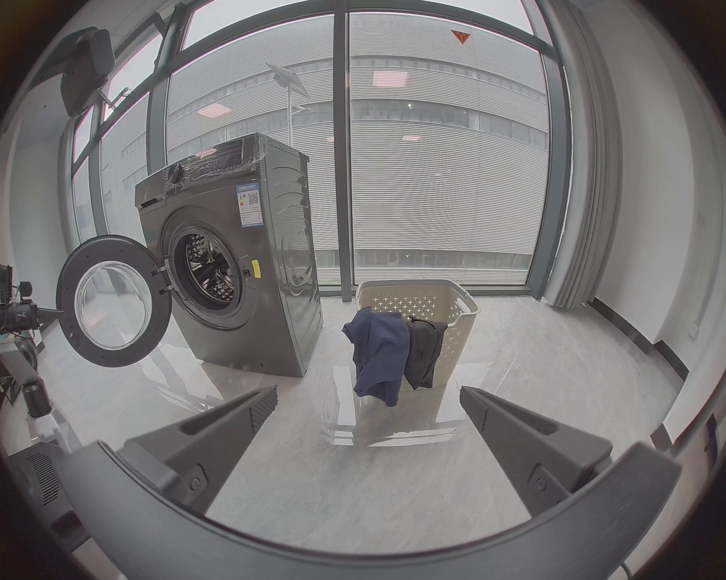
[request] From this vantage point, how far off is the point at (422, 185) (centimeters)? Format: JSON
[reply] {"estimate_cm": 110.1}
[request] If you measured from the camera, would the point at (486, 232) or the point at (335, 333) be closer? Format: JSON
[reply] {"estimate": "point at (335, 333)"}
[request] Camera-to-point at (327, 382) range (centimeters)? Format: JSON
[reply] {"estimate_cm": 73.0}
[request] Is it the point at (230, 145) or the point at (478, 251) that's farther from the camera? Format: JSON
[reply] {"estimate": "point at (478, 251)"}
